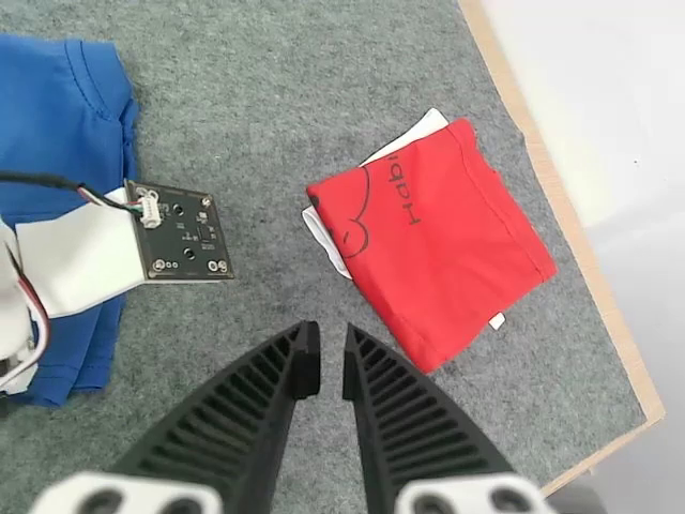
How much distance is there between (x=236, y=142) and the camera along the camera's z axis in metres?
0.341

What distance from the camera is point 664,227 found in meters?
0.456

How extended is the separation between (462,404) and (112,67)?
1.041 feet

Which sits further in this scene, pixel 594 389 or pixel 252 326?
pixel 594 389

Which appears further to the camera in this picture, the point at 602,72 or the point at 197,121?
the point at 602,72

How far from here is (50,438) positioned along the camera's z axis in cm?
23.1

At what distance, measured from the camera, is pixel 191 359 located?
27.4 cm

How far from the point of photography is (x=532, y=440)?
36.7cm

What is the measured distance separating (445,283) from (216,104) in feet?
0.677

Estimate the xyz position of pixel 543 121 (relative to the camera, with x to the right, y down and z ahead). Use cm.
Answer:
(20.9, -14.9, 53.0)

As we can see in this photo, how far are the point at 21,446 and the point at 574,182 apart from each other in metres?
0.514

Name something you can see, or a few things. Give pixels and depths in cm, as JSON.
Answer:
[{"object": "red shirt", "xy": [439, 246], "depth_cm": 34.8}]

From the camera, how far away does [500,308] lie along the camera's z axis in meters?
0.347

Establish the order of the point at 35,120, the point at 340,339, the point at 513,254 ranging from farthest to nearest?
the point at 513,254 → the point at 340,339 → the point at 35,120

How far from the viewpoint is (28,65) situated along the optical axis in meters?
0.266

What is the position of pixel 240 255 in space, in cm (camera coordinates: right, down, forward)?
(-7.3, -0.1, 31.2)

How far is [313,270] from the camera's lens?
333mm

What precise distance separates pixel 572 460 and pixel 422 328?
0.179m
